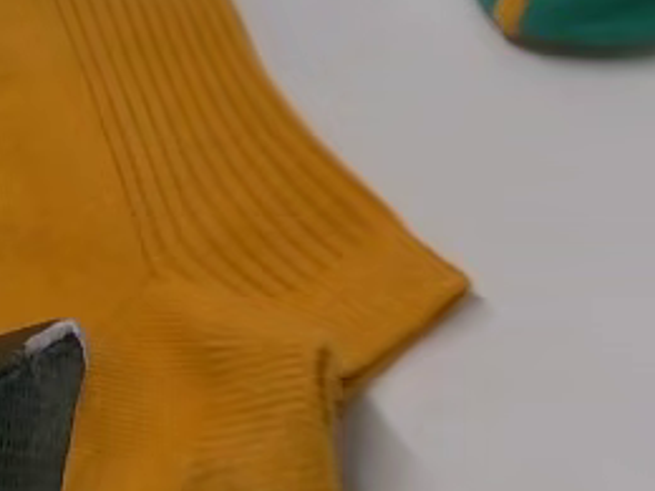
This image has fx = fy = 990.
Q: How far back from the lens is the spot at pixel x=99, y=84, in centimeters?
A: 20
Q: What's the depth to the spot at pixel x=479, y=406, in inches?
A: 6
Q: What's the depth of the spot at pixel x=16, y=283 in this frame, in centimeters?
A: 17
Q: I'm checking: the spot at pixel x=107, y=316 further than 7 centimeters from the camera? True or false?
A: True.
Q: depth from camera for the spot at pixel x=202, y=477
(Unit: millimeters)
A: 143
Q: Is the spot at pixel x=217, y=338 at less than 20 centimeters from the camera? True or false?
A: True.
